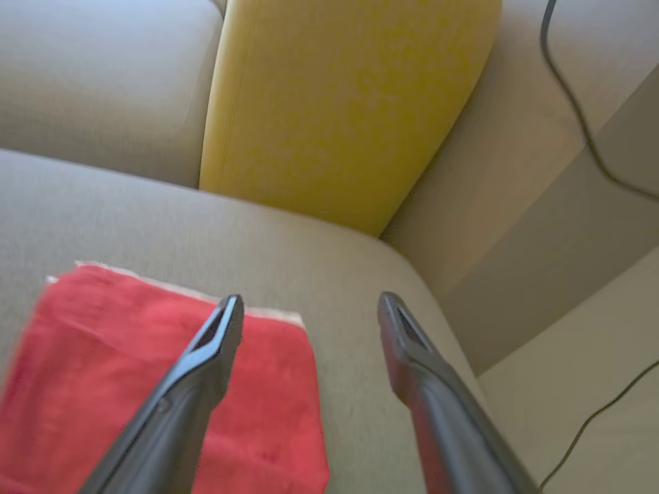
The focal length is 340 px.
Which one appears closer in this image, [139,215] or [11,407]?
[11,407]

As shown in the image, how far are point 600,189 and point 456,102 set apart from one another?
0.18 meters

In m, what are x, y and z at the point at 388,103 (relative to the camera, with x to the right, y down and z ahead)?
(0.070, -0.170, 0.423)

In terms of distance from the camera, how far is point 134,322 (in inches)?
8.59

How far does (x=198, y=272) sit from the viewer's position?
28.1 centimetres

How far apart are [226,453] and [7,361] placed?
0.14m

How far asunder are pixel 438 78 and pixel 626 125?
0.19 metres

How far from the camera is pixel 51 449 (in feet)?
0.49

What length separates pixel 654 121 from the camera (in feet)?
1.08

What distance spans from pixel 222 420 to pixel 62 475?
84 millimetres

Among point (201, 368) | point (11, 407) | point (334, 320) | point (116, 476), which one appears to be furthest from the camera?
point (334, 320)

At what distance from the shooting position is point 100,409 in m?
0.17

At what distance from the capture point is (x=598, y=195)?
36.8cm

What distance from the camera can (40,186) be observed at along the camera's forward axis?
289 millimetres

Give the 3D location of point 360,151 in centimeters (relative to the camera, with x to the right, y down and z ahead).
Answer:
(3.9, -12.3, 45.5)

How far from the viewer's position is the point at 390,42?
387 mm

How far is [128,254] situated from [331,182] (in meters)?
0.29

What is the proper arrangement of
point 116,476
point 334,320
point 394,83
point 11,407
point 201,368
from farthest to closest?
1. point 394,83
2. point 334,320
3. point 11,407
4. point 201,368
5. point 116,476

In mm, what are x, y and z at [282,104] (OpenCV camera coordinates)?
(-58, -173, 424)

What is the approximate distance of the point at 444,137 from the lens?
461mm

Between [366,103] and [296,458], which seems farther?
[366,103]

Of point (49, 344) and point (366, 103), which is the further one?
point (366, 103)

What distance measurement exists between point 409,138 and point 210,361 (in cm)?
42.8
